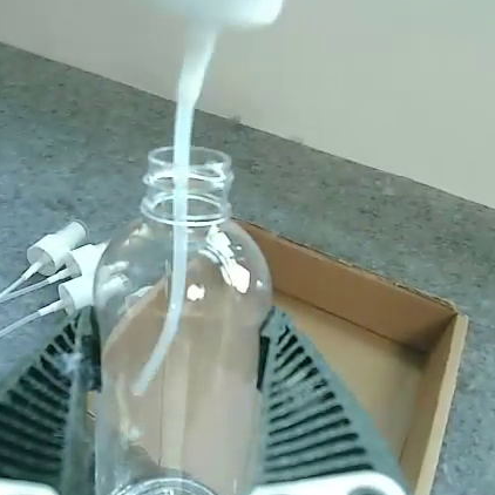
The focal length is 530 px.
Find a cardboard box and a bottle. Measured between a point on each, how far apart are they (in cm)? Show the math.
Cardboard box: pixel (390, 338), depth ≈ 31.6 cm
Bottle: pixel (174, 441), depth ≈ 12.2 cm
Offset in the image plane ≈ 12.1 cm
Depth offset = 31.6 - 12.2 = 19.4 cm
Straight-line distance = sqrt(offset in the image plane^2 + depth offset^2) = sqrt(12.1^2 + 19.4^2) = 22.9 cm
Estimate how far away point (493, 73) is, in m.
0.389
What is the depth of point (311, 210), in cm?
41.9
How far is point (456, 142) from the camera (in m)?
0.428
